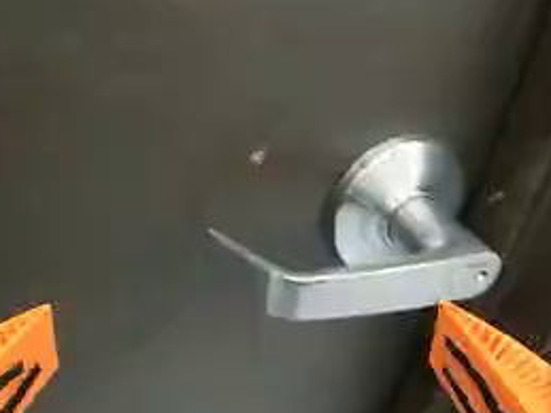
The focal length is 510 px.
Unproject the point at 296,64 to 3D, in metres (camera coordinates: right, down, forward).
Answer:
(0.009, -0.068, 0.245)

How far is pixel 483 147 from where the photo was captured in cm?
31.7

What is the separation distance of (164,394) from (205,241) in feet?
0.38

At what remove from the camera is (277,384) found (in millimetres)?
355

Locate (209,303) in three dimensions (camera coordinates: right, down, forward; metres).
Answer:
(-0.039, 0.057, 0.295)

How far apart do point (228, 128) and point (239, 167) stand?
22 millimetres

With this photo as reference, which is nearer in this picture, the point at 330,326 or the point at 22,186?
the point at 22,186

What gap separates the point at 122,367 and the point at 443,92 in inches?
9.50

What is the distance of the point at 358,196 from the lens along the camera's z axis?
11.24 inches

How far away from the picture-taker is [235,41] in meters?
0.23

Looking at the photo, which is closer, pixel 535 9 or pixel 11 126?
pixel 11 126

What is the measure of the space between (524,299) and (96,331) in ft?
0.82

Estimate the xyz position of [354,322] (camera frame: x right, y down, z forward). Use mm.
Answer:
(53, 80, 354)

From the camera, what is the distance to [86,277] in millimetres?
255

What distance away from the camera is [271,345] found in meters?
0.33

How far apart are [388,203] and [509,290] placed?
0.343 ft

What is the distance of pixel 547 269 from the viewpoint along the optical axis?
303 millimetres

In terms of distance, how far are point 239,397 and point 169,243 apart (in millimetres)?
140

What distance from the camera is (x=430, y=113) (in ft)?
0.95

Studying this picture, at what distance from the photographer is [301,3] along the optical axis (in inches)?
9.10

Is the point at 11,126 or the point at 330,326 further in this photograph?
the point at 330,326
